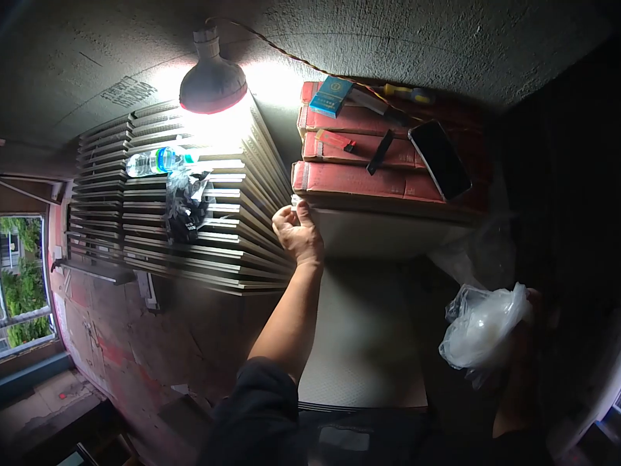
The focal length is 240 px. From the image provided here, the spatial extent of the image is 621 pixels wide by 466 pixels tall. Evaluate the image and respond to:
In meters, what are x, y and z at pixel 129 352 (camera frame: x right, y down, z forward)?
(-1.540, 0.993, 1.406)

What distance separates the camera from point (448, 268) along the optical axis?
26.91 inches

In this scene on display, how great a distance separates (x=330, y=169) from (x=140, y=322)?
1.875 meters

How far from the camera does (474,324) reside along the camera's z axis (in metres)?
0.243

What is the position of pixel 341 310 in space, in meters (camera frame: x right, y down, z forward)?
(0.123, 0.308, 0.911)

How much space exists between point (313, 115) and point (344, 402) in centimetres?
68.7

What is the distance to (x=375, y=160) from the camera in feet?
1.403

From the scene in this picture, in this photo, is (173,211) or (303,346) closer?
(303,346)

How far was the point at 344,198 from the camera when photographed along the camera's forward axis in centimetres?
44.6

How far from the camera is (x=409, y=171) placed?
42.4 cm

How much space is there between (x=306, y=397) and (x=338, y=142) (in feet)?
2.044

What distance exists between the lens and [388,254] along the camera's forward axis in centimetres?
93.2

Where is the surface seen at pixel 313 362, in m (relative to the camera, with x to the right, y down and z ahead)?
(0.009, 0.402, 0.668)

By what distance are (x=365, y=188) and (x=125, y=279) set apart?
6.068ft

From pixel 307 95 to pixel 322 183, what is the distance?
0.653 ft

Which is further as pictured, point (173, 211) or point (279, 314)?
point (173, 211)

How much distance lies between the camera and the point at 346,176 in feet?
1.443

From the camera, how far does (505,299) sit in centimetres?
21.7

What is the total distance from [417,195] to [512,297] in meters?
0.263

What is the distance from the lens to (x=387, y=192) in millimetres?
428
